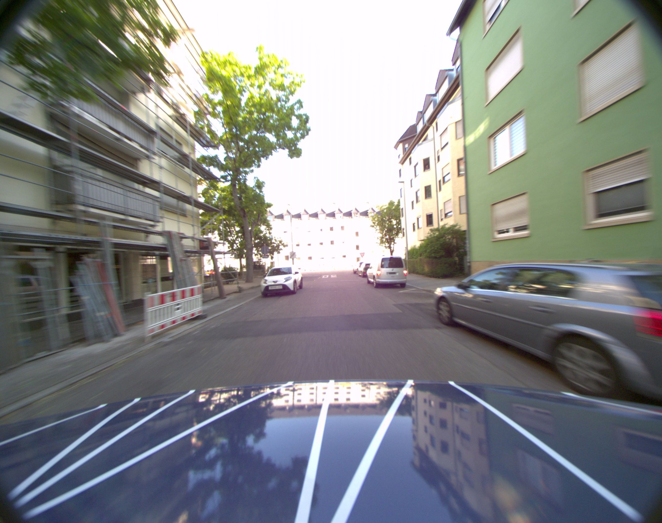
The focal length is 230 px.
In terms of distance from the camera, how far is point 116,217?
9131mm

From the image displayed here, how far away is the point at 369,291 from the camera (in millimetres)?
12508

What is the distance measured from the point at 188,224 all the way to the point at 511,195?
1545cm

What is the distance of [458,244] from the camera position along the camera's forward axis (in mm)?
15760

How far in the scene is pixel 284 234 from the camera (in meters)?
51.1

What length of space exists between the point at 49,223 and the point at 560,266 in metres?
14.4

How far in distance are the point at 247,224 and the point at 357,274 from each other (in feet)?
53.5

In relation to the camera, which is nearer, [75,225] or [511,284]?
[511,284]

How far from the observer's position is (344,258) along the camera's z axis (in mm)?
52618

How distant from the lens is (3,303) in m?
4.15

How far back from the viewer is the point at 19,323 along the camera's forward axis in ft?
14.5

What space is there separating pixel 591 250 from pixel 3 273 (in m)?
13.2

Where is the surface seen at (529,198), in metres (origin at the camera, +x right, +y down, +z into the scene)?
(7.01, -2.33, 8.29)

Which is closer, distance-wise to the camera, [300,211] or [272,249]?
[272,249]

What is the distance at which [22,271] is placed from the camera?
4506 millimetres

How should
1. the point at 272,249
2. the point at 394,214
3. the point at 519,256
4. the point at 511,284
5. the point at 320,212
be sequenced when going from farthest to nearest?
the point at 320,212 → the point at 394,214 → the point at 272,249 → the point at 519,256 → the point at 511,284

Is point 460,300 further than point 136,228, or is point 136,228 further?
point 136,228

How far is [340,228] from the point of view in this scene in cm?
5326

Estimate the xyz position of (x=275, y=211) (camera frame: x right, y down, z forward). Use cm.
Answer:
(-1307, -1199, 5334)

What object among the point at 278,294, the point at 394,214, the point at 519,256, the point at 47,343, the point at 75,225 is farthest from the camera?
the point at 394,214

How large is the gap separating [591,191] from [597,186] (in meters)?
0.18

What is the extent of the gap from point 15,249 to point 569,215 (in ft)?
49.5

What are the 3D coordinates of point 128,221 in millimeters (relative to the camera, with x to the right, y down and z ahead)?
(-7232, -1529, 8267)
